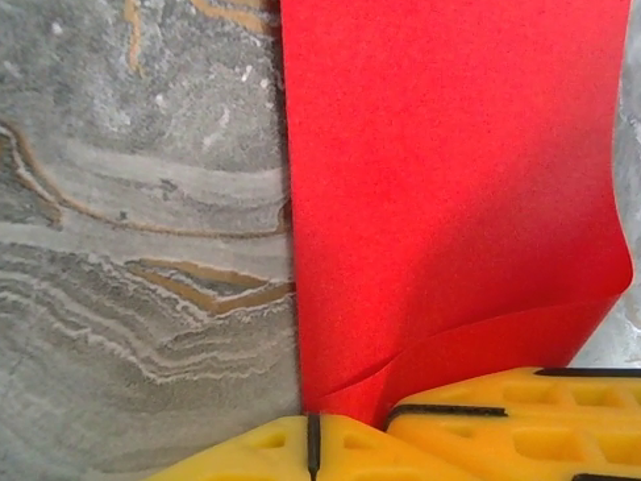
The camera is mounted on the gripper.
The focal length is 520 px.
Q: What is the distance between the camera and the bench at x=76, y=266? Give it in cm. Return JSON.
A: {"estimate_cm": 6.4}
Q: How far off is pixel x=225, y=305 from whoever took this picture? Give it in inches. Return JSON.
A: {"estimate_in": 3.1}
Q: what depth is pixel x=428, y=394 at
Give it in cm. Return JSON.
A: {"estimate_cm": 10.7}
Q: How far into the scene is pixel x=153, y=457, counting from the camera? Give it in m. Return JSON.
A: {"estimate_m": 0.077}
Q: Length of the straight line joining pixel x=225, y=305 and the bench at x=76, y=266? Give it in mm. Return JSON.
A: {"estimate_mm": 22}
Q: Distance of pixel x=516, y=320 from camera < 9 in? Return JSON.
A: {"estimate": true}
